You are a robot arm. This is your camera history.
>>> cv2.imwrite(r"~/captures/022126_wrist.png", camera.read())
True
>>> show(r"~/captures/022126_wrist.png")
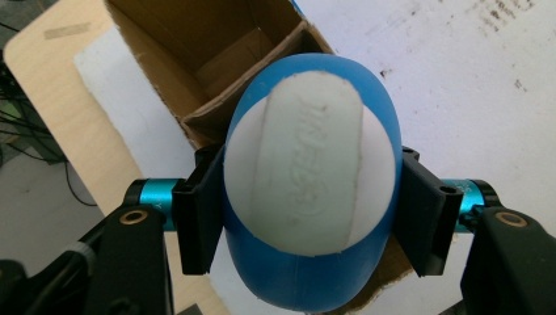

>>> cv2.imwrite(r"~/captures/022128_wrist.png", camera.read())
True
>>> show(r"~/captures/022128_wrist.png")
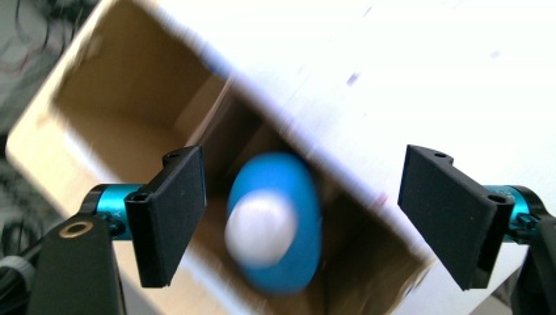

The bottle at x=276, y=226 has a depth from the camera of 13.5cm.
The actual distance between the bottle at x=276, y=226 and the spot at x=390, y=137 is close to 21.7cm.
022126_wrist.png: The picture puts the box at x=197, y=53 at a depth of 30.4cm.
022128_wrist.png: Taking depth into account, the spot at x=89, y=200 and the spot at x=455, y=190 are 10.2cm apart.
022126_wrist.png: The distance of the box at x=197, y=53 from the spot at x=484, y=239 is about 30.2cm.
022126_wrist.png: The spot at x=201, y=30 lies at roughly 27.5cm from the camera.
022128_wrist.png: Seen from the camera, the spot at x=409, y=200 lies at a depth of 10.9cm.
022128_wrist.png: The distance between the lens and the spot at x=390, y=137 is 30.6cm.
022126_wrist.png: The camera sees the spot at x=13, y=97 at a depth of 100.2cm.
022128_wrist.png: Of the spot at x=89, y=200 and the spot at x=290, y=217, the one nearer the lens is the spot at x=89, y=200.
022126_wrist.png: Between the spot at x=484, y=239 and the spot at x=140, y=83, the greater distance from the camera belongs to the spot at x=140, y=83.
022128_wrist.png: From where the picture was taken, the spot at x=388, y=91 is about 30.5cm away.
